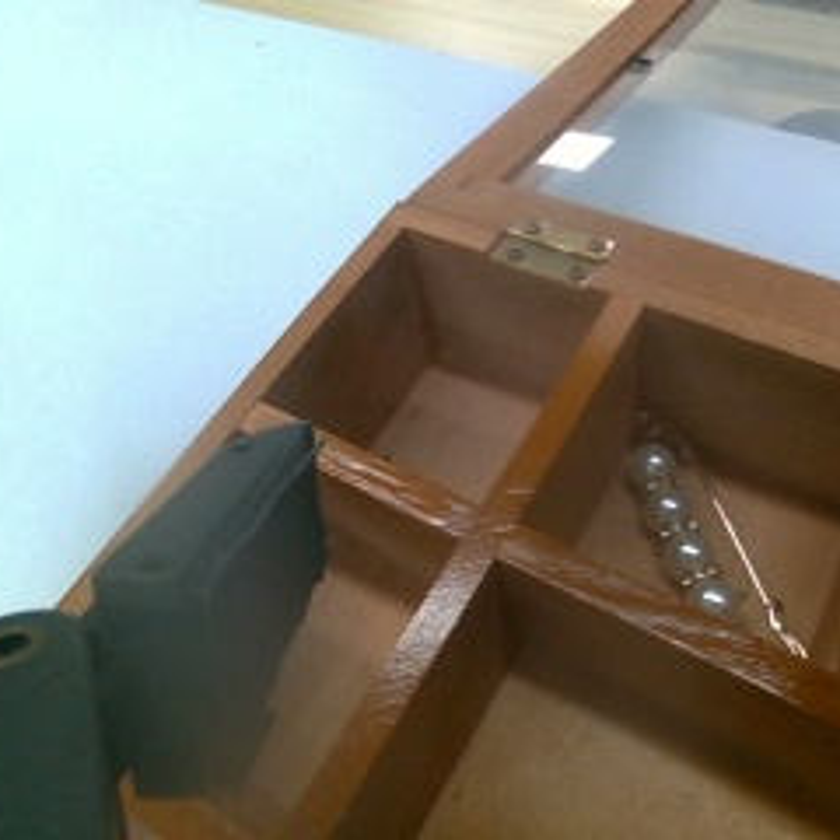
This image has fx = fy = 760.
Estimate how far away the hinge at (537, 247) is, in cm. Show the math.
Physical size ≈ 2.4 cm
Opposite edges: (502, 237), (600, 265)
Size in the image = √((600 − 502)² + (265 − 237)²) = 102 px
Distance from the camera = focal length × physical size ÷ size in the image = 760 × 2.4 ÷ 102 = 17.9 cm
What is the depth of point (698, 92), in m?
0.27
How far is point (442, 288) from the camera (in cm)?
19.4
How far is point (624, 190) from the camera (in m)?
0.25
